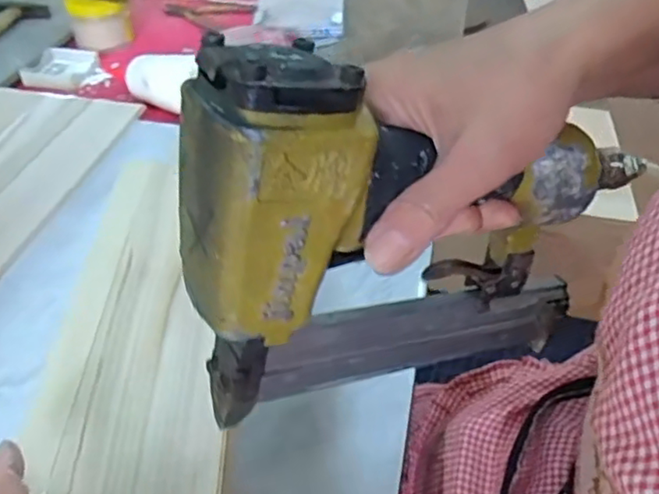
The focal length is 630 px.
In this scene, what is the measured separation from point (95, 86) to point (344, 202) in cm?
62.8

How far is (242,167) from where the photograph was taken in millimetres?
196

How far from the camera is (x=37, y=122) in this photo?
62.8cm

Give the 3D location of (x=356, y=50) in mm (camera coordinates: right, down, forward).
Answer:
(34, -257, 822)

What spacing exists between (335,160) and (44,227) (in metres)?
0.38

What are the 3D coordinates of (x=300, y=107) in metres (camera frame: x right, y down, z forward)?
(-0.009, -0.045, 0.199)

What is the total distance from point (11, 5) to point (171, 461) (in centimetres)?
78.8

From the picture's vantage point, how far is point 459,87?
0.25m

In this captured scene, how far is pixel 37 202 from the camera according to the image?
53.1cm

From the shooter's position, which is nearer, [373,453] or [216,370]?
[216,370]

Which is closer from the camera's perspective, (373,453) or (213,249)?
(213,249)

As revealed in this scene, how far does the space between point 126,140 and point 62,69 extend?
0.26m

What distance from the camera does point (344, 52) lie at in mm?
822

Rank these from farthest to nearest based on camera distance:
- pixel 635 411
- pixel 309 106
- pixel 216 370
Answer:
1. pixel 216 370
2. pixel 309 106
3. pixel 635 411

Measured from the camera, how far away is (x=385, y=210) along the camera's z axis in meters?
0.25

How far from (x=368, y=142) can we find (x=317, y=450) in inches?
8.67

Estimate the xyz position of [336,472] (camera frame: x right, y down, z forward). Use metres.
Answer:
(0.004, 0.130, 0.362)

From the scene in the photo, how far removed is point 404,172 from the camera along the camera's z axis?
248 millimetres

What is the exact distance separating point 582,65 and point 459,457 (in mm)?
245

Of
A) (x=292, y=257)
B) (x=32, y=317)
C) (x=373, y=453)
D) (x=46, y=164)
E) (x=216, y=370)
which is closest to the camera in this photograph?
(x=292, y=257)

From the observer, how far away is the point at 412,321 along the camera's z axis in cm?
31.5

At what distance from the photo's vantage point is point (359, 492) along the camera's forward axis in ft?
1.16

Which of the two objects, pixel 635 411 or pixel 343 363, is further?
pixel 343 363
